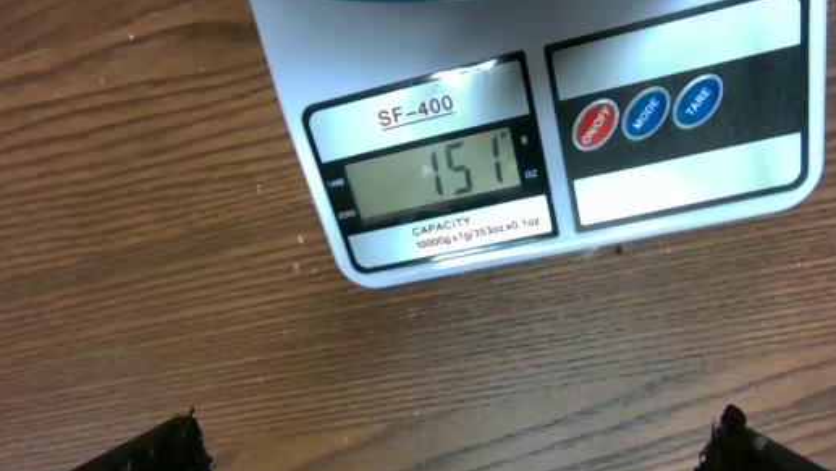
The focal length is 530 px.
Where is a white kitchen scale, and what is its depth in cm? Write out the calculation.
Position in the image: (578, 114)
Endpoints: (292, 135), (823, 117)
Apparent size = √((823 − 292)² + (135 − 117)²) = 531 px
Real size ≈ 15.4 cm
Distance from the camera = focal length × real size / apparent size = 530 × 15.4 / 531 = 15.4 cm
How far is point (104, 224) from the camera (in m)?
0.197
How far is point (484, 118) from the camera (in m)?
0.154
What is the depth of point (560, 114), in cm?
15.2
